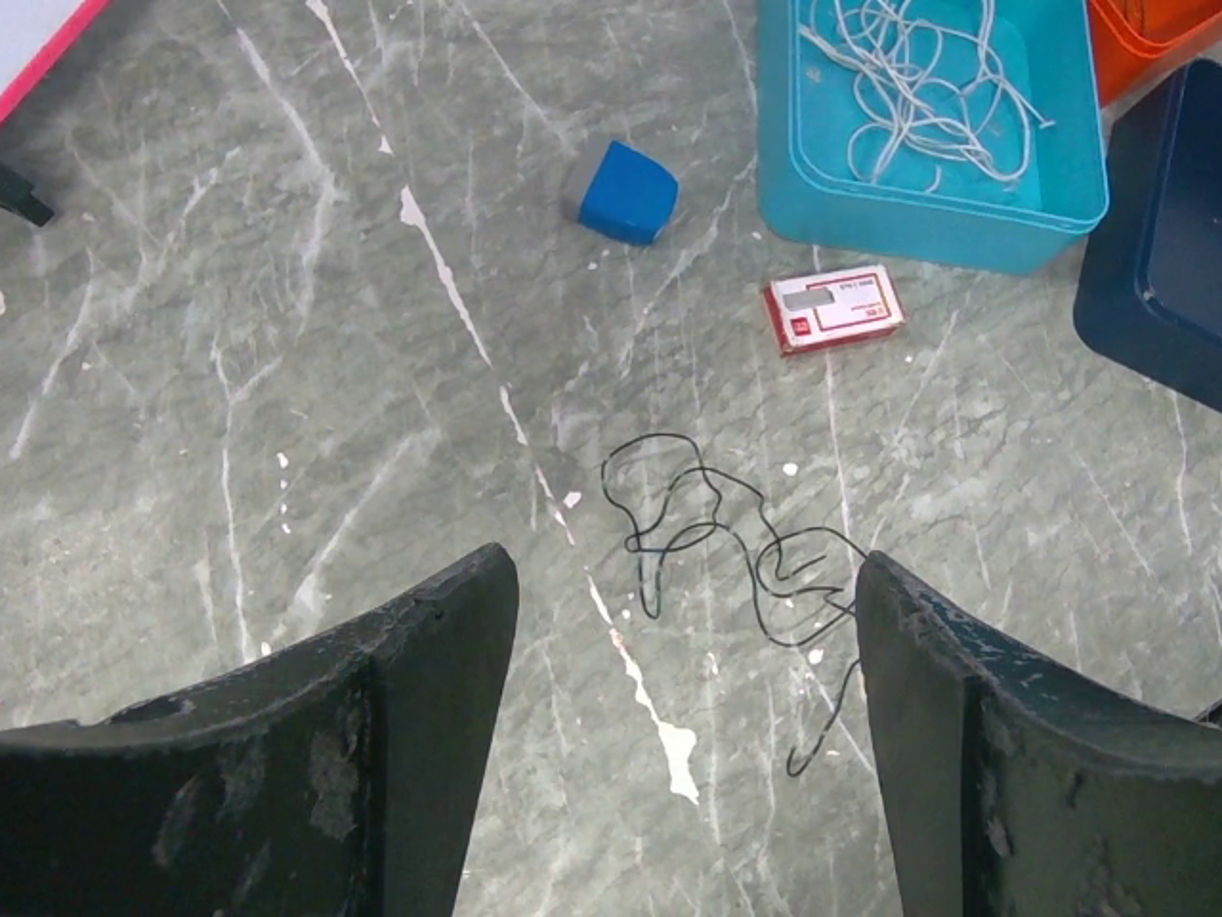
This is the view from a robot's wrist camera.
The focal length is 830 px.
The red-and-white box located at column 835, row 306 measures 3.7 cm across.
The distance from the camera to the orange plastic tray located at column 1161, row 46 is 48.7 cm.
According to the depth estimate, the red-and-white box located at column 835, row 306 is 43.7 cm from the camera.
